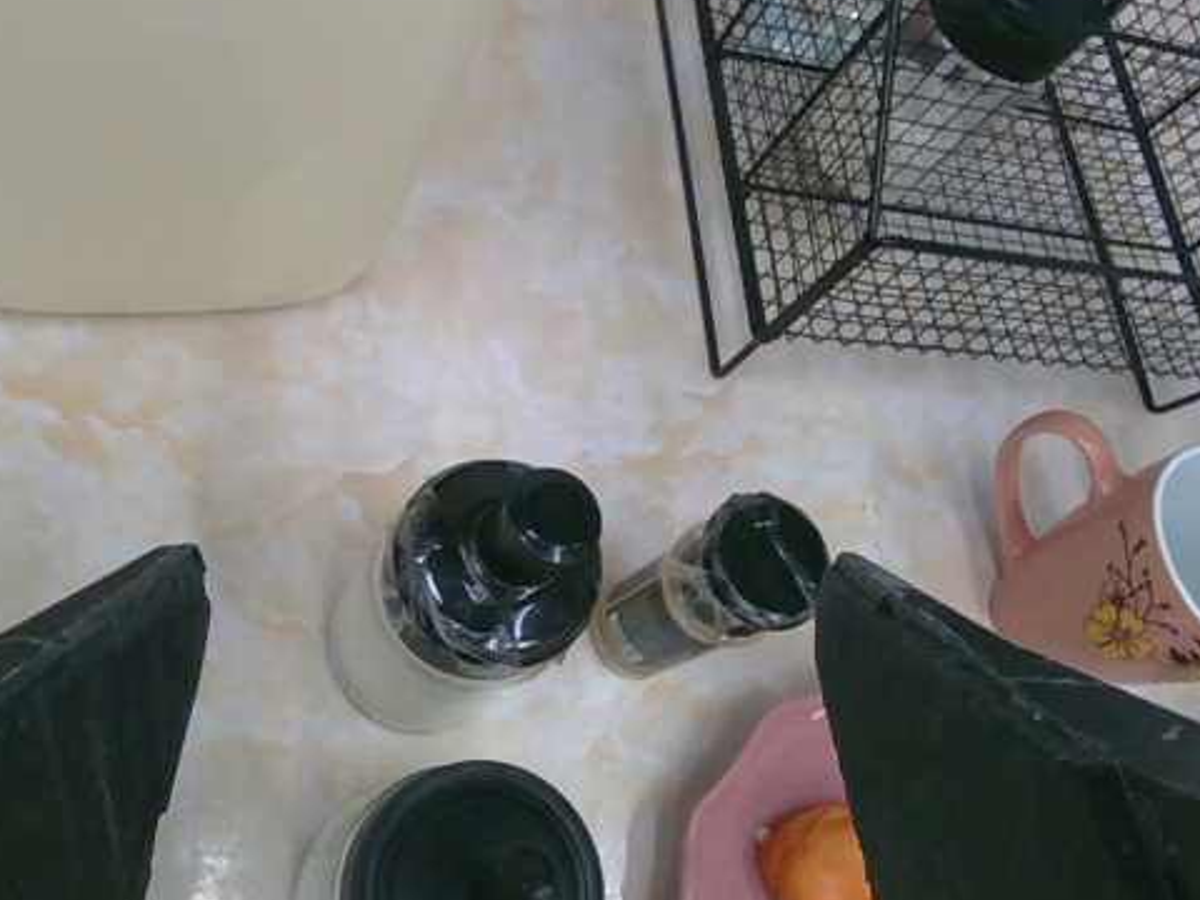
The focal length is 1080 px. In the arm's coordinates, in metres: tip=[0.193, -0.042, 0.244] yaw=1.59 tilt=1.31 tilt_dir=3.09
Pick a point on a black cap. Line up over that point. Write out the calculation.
Black cap: pixel (471, 871)
Where the gripper would land: (296, 785)
Error right in the image: about 0.030 m
Error up in the image: about -0.031 m
Image right, in the arm's axes = (cos(yaw), sin(yaw)) = (cos(1.59), sin(1.59)) = (-0.019, 1.000)
Image up, in the arm's axes = (-sin(yaw), cos(yaw)) = (-1.000, -0.019)
Move = error right * image right + error up * image up = 0.030 * (-0.019, 1.000) + (-0.031) * (-1.000, -0.019) = (0.030, 0.031) m
Goal = tip + move = (0.193, -0.042) + (0.030, 0.031) = (0.223, -0.011) m
Length of the move = sqrt(0.030^2 + 0.031^2) = 0.043 m
Lined up already (within 0.02 m)? 0.043 >= 0.02, so no
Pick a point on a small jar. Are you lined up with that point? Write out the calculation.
Small jar: pixel (728, 588)
Where the gripper would land: (296, 785)
Error right in the image: about 0.106 m
Error up in the image: about 0.047 m
Image right, in the arm's axes = (cos(yaw), sin(yaw)) = (cos(1.59), sin(1.59)) = (-0.019, 1.000)
Image up, in the arm's axes = (-sin(yaw), cos(yaw)) = (-1.000, -0.019)
Move = error right * image right + error up * image up = 0.106 * (-0.019, 1.000) + 0.047 * (-1.000, -0.019) = (-0.049, 0.105) m
Goal = tip + move = (0.193, -0.042) + (-0.049, 0.105) = (0.144, 0.063) m
Length of the move = sqrt((-0.049)^2 + 0.105^2) = 0.116 m
Lined up (within 0.02 m)? 0.116 >= 0.02, so no
